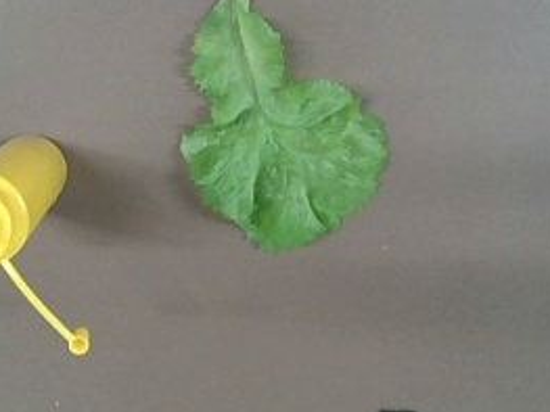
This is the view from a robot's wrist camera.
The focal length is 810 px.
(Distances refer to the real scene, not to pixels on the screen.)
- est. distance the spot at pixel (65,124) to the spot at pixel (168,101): 0.067 m
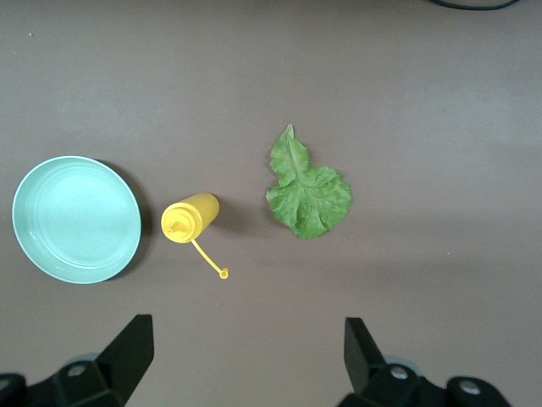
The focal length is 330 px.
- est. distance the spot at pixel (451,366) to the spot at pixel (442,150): 0.361 m
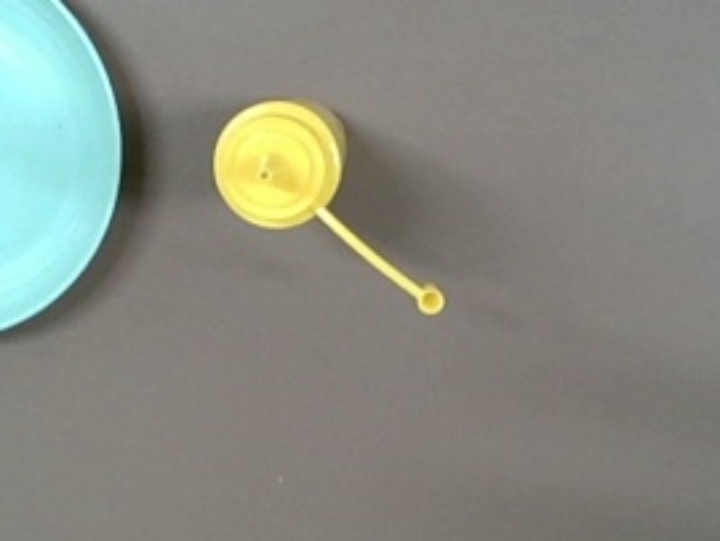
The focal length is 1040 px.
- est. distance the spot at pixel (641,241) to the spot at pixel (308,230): 0.169 m
